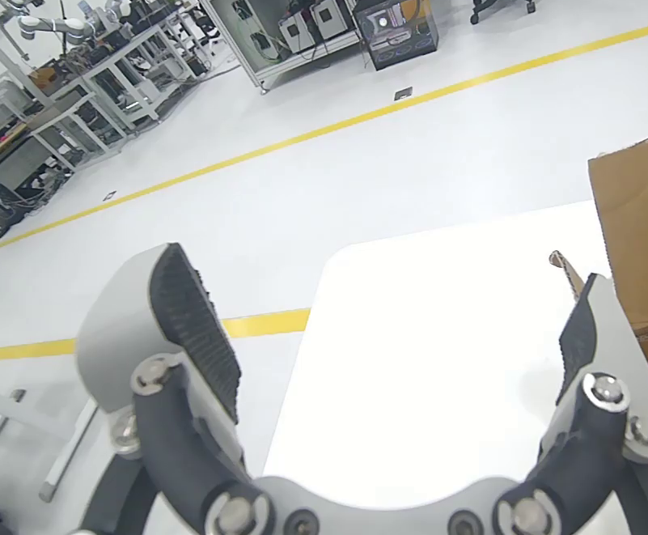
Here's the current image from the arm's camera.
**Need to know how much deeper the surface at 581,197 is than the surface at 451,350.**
about 731 mm

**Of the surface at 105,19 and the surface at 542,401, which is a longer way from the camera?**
the surface at 105,19

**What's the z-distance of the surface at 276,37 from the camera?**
about 3180 mm

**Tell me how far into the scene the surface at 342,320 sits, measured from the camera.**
about 587 mm

